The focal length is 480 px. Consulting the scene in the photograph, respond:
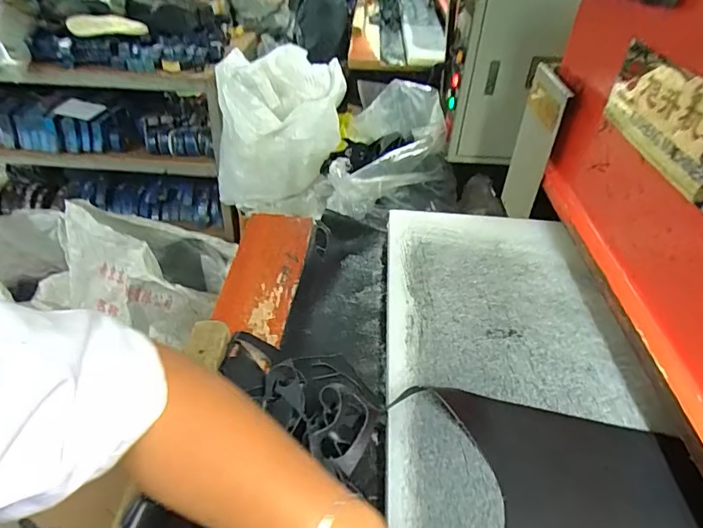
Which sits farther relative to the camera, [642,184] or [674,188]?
[642,184]

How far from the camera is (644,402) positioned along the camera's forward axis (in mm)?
540

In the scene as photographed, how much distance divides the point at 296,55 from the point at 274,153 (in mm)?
281

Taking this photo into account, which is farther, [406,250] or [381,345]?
[406,250]

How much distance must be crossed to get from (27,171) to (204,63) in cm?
82.0

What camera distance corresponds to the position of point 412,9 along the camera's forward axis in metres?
2.18

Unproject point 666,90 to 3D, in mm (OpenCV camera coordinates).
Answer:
(360, -199, 545)

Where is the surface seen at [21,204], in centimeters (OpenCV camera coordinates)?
(-104.4, -18.7, 150.7)

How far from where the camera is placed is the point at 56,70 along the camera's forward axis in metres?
1.21

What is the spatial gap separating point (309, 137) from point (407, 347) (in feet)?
2.91

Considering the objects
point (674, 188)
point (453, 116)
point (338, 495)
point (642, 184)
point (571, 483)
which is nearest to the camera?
point (338, 495)

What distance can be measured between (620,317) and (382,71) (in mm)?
1161

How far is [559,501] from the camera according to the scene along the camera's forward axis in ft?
1.56

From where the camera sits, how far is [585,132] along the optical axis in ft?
2.48

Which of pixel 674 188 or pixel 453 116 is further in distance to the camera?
pixel 453 116

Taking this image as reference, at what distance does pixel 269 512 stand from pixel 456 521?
218 mm

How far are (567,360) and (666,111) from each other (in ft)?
1.02

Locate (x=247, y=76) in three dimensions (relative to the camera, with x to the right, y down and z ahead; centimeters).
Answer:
(-27.4, -49.4, 125.7)

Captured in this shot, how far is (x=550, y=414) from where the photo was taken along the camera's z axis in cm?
52.6

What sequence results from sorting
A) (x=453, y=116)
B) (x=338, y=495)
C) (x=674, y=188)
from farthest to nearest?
1. (x=453, y=116)
2. (x=674, y=188)
3. (x=338, y=495)

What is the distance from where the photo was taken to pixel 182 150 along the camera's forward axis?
142.9cm

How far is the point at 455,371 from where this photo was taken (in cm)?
56.8

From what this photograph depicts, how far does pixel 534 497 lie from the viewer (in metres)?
0.48
